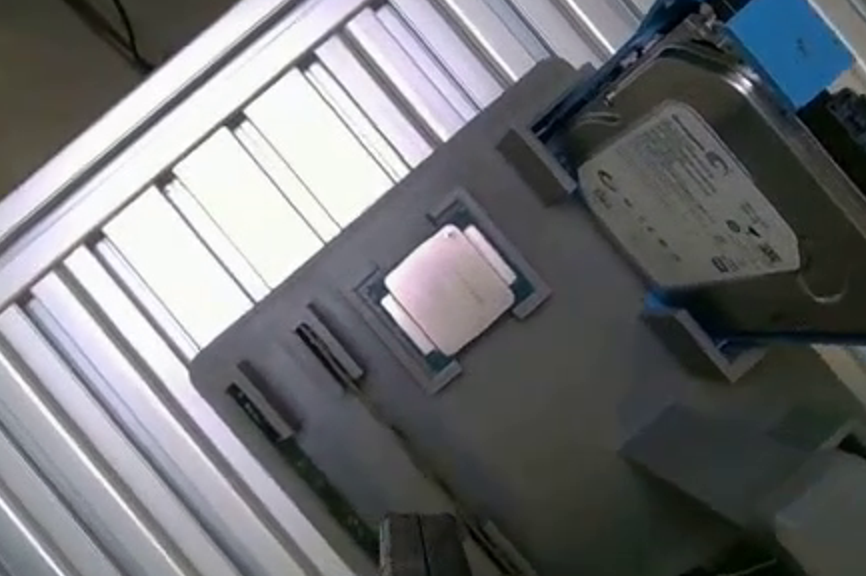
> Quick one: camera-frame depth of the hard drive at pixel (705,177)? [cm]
22.5
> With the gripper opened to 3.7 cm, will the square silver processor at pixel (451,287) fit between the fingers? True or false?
False.
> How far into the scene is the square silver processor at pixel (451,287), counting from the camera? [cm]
31.6
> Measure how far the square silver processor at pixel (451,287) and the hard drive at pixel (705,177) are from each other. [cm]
11.4
